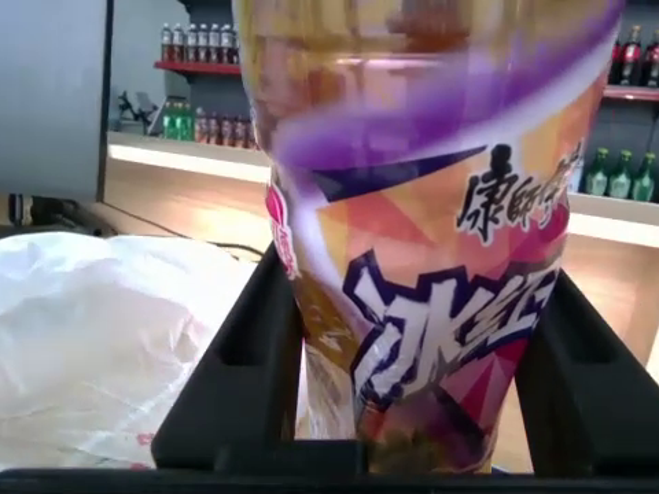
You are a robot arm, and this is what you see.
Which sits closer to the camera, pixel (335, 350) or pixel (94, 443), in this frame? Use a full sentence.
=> In the comparison between pixel (335, 350) and pixel (94, 443), the closer to the camera is pixel (335, 350).
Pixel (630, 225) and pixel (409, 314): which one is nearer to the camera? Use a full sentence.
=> Between pixel (630, 225) and pixel (409, 314), the one more in the foreground is pixel (409, 314).
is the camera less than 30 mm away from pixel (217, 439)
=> no
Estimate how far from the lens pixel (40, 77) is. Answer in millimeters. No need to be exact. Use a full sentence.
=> The z-distance from the camera to pixel (40, 77) is 647 mm.
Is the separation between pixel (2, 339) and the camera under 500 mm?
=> yes
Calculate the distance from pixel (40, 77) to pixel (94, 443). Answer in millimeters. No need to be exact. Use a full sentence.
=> The 3D distance between pixel (40, 77) and pixel (94, 443) comes to 529 mm.
